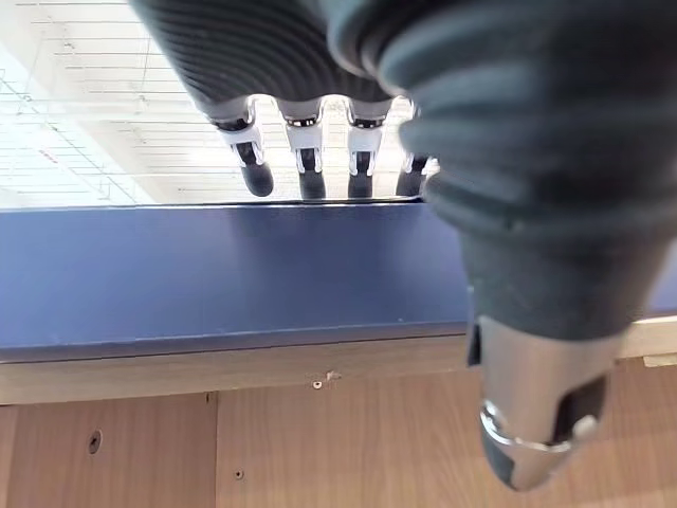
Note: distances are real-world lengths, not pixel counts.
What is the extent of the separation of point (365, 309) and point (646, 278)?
61 millimetres

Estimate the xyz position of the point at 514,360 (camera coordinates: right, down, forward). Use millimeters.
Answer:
(37, 22, 72)

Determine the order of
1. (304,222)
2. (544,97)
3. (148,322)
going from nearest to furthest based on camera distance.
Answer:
1. (544,97)
2. (148,322)
3. (304,222)

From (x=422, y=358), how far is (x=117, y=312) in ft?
0.304

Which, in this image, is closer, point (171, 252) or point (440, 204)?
point (440, 204)

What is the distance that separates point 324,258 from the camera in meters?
0.104

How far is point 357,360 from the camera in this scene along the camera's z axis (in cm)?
9.7

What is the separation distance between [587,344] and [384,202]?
0.077 meters

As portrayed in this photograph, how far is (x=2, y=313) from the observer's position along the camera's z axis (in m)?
0.090

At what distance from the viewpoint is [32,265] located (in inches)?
3.89

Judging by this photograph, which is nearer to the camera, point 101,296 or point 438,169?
point 438,169

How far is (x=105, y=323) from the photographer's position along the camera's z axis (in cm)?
9.1

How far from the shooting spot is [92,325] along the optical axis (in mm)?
91

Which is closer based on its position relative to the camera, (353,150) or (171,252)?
(171,252)

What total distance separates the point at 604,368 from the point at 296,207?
9.6 cm

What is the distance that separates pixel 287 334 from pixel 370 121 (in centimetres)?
7.9

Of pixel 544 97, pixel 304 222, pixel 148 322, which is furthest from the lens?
pixel 304 222

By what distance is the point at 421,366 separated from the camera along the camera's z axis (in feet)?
0.351

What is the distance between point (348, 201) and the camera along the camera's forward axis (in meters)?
0.119

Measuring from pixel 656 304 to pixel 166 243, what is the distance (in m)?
0.163

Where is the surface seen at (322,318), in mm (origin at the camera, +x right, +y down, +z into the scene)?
(-8, 16, 92)

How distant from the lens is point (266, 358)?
94 millimetres

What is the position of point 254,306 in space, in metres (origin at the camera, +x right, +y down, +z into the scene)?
(-0.028, 0.013, 0.095)
